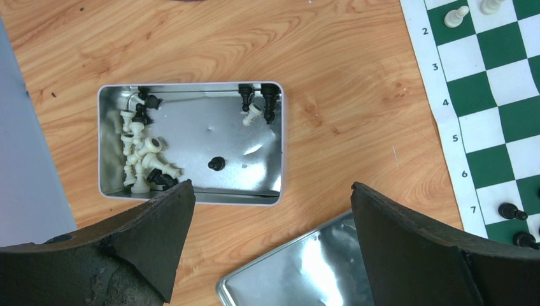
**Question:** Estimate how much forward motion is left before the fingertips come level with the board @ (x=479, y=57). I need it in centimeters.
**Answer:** 16.3 centimeters

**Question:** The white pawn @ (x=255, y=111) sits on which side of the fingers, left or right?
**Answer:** Left

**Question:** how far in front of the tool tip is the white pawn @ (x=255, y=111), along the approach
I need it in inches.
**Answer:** 5.4 inches

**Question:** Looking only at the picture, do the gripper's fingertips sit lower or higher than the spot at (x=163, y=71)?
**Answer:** Lower

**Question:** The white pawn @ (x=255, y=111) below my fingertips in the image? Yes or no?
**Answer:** No

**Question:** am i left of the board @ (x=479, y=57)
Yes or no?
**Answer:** Yes

